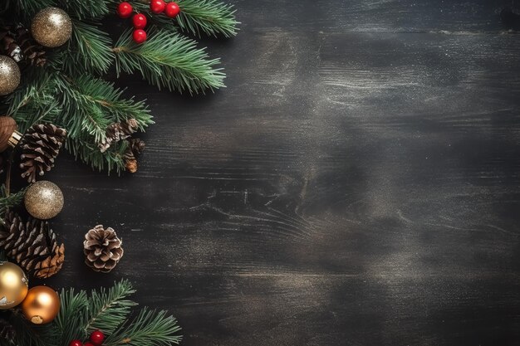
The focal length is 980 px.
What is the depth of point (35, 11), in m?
0.977
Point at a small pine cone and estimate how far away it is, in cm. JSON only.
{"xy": [41, 149], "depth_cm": 98.4}
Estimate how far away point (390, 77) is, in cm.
105.8
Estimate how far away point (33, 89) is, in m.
0.976
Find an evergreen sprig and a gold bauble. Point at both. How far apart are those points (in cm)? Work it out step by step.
Evergreen sprig: at (169, 62), depth: about 100.6 cm
Gold bauble: at (51, 27), depth: about 95.7 cm
Gap across the image: about 11.3 cm
Depth gap = 100.6 - 95.7 = 4.9 cm
Total distance = sqrt(gap across the image^2 + depth gap^2) = sqrt(11.3^2 + 4.9^2) = 12.3 cm
